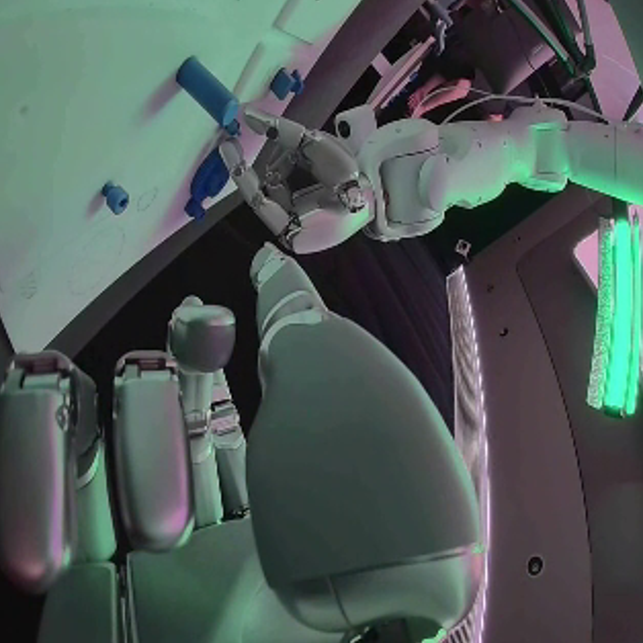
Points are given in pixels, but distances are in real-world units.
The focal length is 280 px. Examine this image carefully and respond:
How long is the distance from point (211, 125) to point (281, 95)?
0.271ft

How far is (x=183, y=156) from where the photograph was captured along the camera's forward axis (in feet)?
0.672

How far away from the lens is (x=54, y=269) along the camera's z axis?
0.404 ft

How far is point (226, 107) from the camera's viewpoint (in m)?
0.128

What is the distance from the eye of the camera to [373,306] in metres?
1.518

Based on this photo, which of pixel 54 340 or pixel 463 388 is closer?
pixel 54 340

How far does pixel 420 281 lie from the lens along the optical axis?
2.266 meters

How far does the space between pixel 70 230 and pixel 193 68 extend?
109 millimetres

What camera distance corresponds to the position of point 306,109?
0.502 meters

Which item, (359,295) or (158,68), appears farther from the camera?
(359,295)

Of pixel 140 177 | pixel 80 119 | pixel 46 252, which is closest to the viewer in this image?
pixel 80 119

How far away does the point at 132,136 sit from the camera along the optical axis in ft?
0.418

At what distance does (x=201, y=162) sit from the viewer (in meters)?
0.250

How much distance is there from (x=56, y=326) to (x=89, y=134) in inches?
5.96

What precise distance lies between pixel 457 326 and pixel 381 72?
1.937m

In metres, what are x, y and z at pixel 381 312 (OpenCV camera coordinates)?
(0.344, -0.044, 1.567)

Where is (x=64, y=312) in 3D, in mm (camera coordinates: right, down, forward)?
(-212, -12, 164)

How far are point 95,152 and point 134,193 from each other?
6.8 cm

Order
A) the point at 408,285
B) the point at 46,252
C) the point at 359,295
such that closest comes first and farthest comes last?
the point at 46,252 → the point at 359,295 → the point at 408,285

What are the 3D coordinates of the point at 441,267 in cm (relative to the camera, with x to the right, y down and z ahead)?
(140.3, -51.6, 310.2)

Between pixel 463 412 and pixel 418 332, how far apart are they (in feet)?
2.293

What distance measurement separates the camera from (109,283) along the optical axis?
0.225 m

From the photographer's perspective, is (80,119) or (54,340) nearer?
(80,119)
